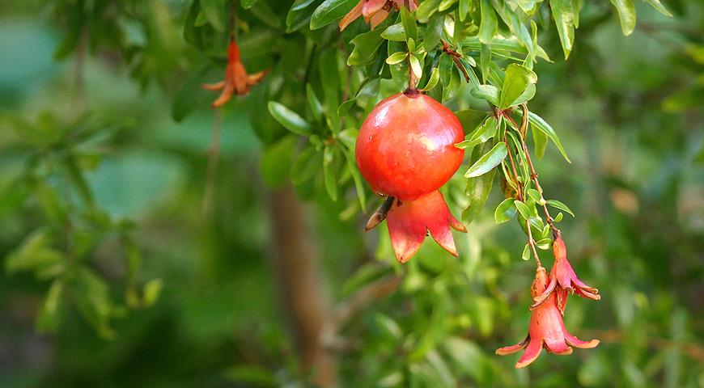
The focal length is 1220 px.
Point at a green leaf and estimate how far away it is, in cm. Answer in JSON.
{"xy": [329, 82], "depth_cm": 63.2}
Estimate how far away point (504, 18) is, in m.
0.510
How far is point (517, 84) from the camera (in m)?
0.523
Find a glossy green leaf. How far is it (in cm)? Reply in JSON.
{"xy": [330, 171], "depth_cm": 63.6}
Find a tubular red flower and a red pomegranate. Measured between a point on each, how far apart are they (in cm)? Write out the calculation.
Tubular red flower: pixel (545, 328), depth ≈ 52.2 cm
Red pomegranate: pixel (413, 166), depth ≈ 50.1 cm
Offset in the image plane ≈ 8.9 cm
Depth offset = 52.2 − 50.1 = 2.1 cm
Total distance = √(offset in the image plane² + depth offset²) = √(8.9² + 2.1²) = 9.1 cm
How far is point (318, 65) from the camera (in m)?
0.648
